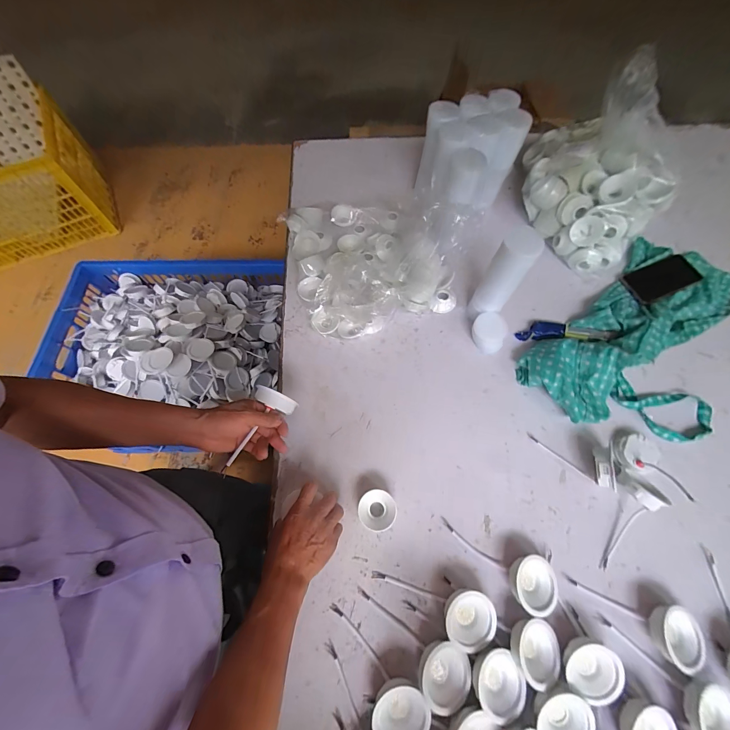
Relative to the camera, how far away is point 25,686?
154 mm

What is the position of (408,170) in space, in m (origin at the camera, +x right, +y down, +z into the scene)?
(0.119, -0.534, 0.861)

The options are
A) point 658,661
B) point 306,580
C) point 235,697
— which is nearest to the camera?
point 235,697

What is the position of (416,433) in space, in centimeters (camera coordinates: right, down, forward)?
(9.2, 12.2, 55.9)

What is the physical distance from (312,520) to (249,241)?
1.762 metres

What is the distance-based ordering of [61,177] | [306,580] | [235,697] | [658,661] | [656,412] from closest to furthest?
[235,697] → [306,580] → [658,661] → [656,412] → [61,177]

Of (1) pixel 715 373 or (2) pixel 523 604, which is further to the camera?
(1) pixel 715 373

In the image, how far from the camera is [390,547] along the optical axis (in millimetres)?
489

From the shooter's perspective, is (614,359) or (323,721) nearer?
(323,721)

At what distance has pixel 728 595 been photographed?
0.468m

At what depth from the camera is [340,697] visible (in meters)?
0.421

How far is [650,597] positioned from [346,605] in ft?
1.452

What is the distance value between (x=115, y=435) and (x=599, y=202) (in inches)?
35.36

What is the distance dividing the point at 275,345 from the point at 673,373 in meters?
1.024

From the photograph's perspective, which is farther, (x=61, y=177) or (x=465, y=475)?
(x=61, y=177)

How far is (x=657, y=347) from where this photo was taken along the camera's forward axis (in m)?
0.574

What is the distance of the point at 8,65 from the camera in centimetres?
155.6

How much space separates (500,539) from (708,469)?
0.385 m

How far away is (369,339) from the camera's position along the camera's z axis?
62.7 centimetres

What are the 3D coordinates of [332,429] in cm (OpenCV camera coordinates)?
(-5.7, 11.5, 56.0)

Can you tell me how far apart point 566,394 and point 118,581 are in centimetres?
61.4

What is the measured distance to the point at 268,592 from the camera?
0.362 meters

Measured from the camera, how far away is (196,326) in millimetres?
960
